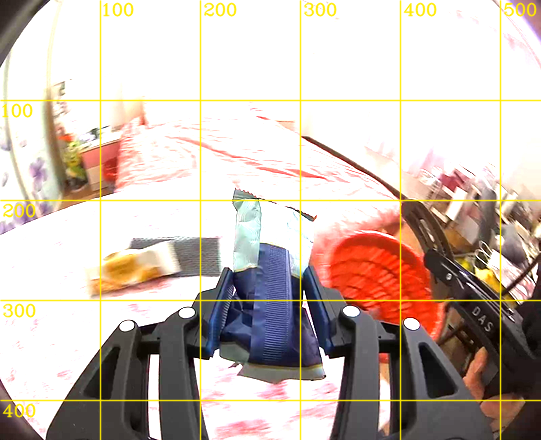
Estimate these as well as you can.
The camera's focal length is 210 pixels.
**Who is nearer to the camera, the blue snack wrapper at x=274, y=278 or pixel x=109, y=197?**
The blue snack wrapper at x=274, y=278.

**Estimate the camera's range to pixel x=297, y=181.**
1.06 m.

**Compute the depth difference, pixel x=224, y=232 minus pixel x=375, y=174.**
-2.09 m.

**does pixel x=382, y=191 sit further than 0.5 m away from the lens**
Yes.

